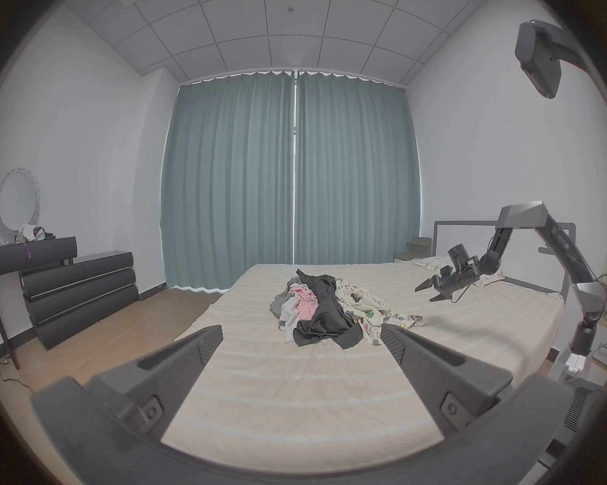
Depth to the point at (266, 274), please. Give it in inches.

49.0 inches

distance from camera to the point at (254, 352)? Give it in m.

0.421 meters

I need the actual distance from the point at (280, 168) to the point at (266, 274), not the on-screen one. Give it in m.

1.204 meters

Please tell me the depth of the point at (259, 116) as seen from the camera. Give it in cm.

171.2 centimeters

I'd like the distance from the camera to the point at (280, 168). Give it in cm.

178.6 centimeters

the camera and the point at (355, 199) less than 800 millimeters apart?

nope

